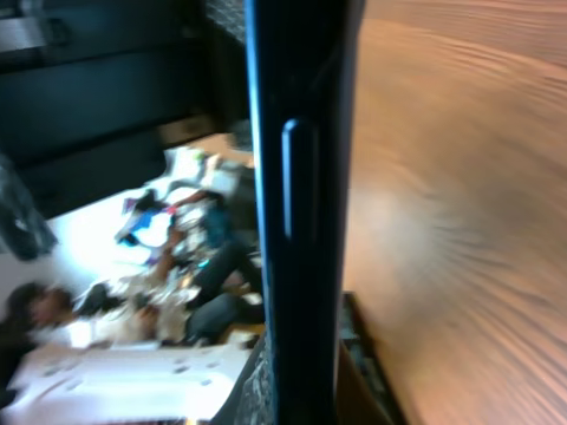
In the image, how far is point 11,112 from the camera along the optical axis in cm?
12.8

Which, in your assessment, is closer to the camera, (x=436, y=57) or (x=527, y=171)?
(x=527, y=171)

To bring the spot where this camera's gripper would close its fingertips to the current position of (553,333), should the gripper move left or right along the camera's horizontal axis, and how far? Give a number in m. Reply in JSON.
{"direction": "right", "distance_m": 0.192}

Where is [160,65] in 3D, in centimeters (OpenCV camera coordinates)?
(-4.6, -5.6, 14.9)

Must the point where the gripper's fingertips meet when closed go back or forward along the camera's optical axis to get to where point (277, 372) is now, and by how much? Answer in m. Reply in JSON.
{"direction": "back", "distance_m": 0.029}

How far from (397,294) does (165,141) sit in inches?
14.67

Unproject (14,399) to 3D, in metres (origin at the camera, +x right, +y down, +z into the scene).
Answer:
(-0.209, 0.147, 0.317)

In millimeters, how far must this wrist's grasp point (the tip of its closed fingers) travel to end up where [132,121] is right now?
107

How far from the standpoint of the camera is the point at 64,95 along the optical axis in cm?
13.4

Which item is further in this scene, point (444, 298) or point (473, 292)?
point (444, 298)

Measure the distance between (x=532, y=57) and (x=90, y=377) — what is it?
487 millimetres

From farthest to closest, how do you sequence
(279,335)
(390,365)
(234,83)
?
(390,365), (234,83), (279,335)

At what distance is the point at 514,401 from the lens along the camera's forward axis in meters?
0.28

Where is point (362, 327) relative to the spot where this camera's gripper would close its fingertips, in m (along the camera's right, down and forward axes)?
(0.099, 0.121, 0.416)

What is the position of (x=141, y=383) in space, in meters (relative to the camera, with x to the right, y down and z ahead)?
(-0.123, 0.149, 0.343)

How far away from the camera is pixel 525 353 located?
0.932 ft

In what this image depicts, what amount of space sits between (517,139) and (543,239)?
0.322 ft

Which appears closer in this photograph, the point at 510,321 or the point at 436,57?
the point at 510,321

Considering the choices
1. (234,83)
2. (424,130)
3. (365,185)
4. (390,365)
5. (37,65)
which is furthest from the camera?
(365,185)

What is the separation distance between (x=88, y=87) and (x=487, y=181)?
1.130 ft

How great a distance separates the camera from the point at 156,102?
150 mm

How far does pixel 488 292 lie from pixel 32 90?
34.9cm

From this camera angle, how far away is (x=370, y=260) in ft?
1.73

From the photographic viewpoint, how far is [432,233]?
1.361 feet

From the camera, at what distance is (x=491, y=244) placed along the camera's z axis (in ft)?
1.10

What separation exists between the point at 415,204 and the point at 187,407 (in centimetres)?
32.6

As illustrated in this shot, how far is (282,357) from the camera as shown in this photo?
6.4cm
